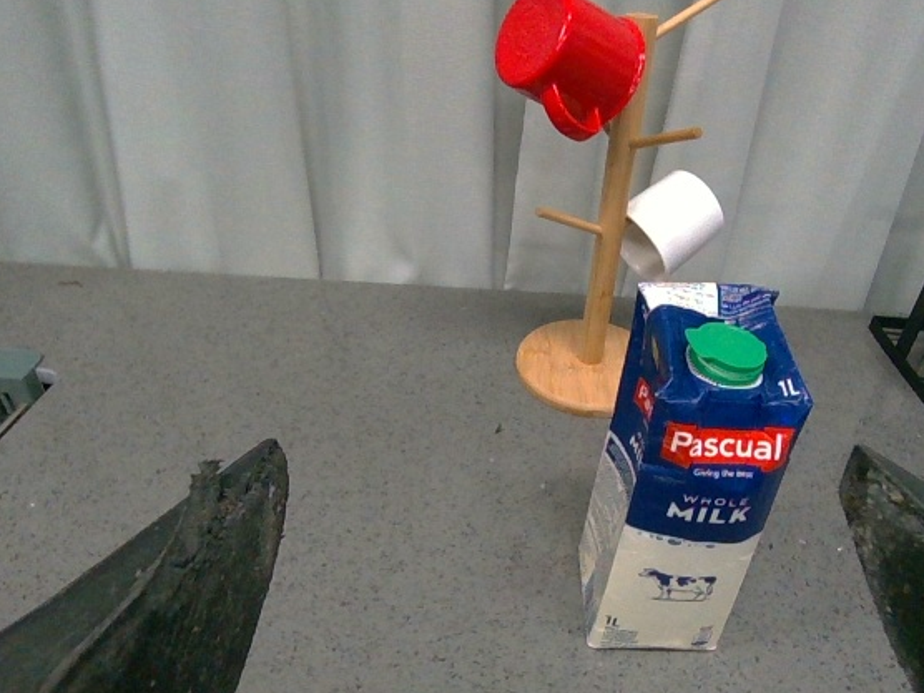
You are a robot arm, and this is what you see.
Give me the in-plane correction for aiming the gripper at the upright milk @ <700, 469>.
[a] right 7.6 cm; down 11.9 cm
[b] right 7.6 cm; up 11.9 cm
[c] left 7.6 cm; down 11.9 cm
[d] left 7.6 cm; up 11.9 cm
[a]
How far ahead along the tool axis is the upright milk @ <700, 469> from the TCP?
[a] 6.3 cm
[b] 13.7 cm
[b]
